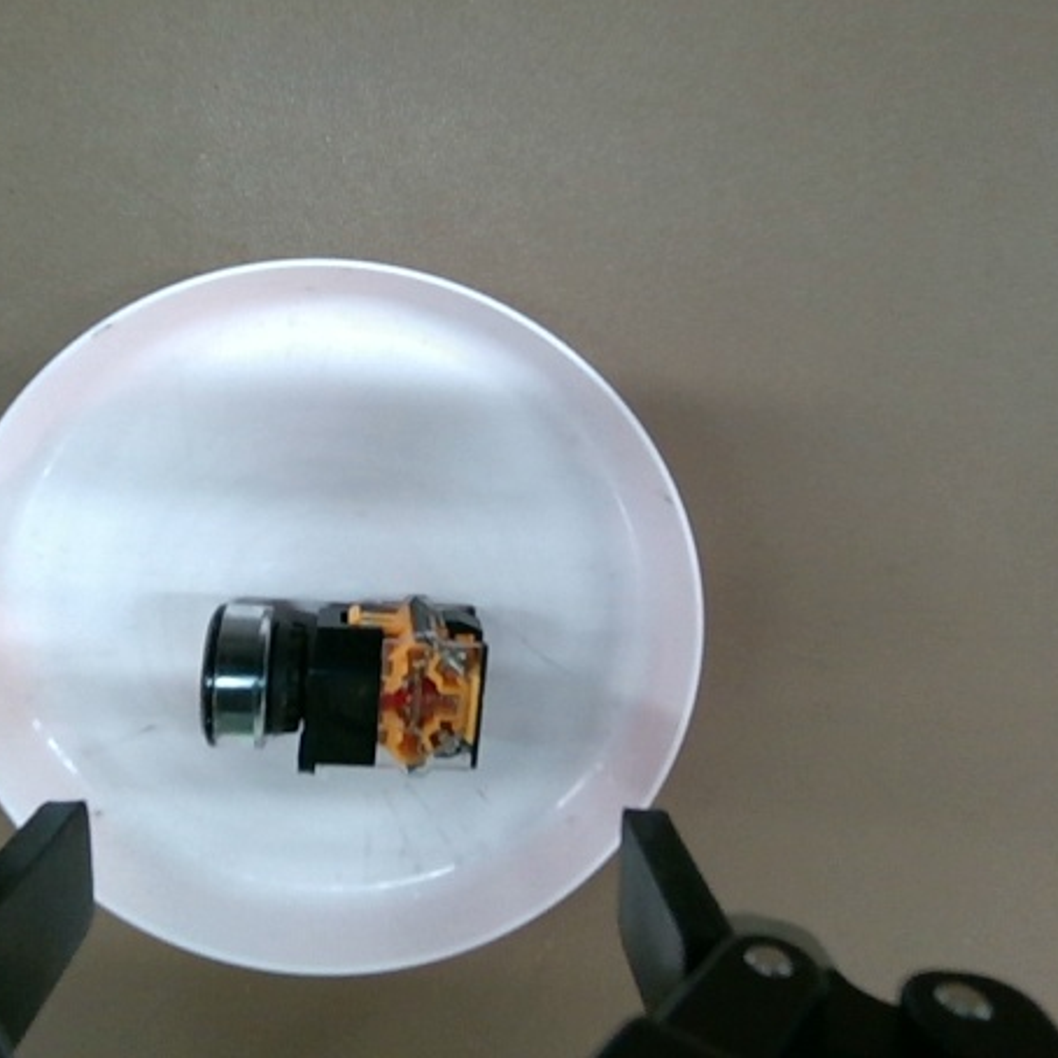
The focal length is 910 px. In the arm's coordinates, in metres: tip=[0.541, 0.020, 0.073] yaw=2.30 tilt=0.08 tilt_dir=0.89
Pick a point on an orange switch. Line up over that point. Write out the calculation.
Orange switch: at (348, 686)
Where the gripper would land: (371, 725)
Offset right in the picture: about -0.005 m
Offset up in the picture: about 0.010 m
Picture right, in the arm's axes = (cos(yaw), sin(yaw)) = (cos(2.30), sin(2.30)) = (-0.666, 0.746)
Picture up, in the arm's axes = (-sin(yaw), cos(yaw)) = (-0.746, -0.666)
Move = offset right * picture right + offset up * picture up = -0.005 * (-0.666, 0.746) + 0.010 * (-0.746, -0.666) = (-0.004, -0.010) m
Target = tip + move = (0.541, 0.020) + (-0.004, -0.010) = (0.537, 0.010) m
Length of the move = sqrt((-0.004)^2 + (-0.010)^2) = 0.011 m
Lined up to begin with (within 0.02 m)? 0.011 < 0.02, so yes
